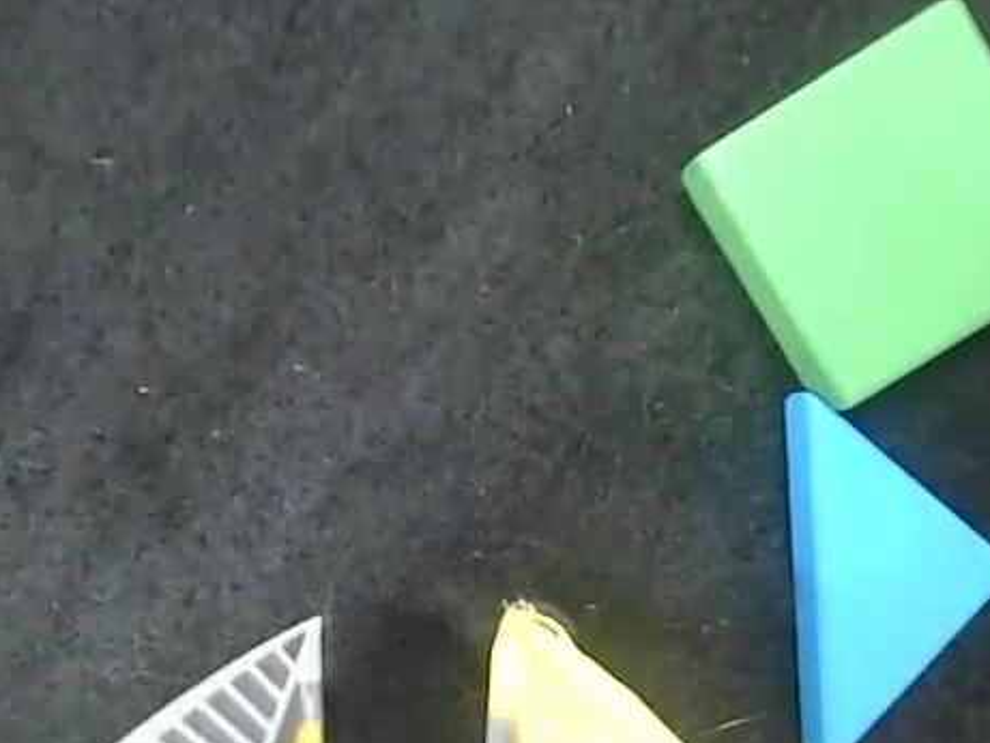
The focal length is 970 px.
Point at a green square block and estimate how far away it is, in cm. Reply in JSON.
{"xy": [894, 207], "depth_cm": 11.2}
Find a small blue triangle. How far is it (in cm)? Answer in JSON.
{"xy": [894, 572], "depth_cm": 11.9}
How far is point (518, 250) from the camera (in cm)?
12.4
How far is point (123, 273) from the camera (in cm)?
12.6
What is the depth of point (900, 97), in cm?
11.1
